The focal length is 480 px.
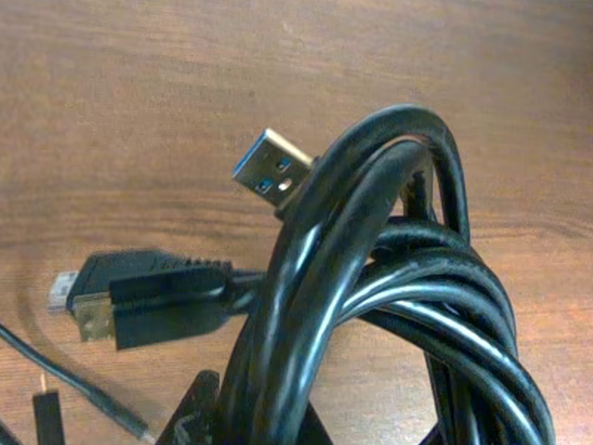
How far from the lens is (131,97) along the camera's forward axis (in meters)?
0.372

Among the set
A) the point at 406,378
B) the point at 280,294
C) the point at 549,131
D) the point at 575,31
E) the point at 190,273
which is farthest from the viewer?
the point at 575,31

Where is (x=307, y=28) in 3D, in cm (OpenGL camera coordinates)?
(1.0, 19.5, -48.9)

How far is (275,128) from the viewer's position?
0.417 meters

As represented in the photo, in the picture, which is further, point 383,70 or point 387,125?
point 383,70

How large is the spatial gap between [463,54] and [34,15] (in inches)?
17.93

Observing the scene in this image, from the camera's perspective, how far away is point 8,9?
0.359m

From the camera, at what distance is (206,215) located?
356 millimetres

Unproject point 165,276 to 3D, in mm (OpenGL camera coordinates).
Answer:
(-31, -13, -113)

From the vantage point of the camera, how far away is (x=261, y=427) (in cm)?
6.6

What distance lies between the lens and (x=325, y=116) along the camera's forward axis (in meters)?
0.447

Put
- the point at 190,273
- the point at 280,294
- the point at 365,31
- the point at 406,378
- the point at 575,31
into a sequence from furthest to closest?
1. the point at 575,31
2. the point at 365,31
3. the point at 406,378
4. the point at 190,273
5. the point at 280,294

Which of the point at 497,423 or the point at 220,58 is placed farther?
the point at 220,58

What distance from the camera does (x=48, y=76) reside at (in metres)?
0.349

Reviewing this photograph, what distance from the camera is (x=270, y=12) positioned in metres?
0.477

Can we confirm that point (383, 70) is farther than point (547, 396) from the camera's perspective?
Yes

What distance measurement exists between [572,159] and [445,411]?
546 mm

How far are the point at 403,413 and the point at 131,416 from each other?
194 mm

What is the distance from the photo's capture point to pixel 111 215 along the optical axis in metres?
0.326

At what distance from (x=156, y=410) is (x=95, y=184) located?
0.520ft

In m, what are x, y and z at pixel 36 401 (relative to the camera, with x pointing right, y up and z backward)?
(-0.149, -0.103, -0.262)

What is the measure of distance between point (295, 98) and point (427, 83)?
0.169m

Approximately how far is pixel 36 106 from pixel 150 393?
220mm
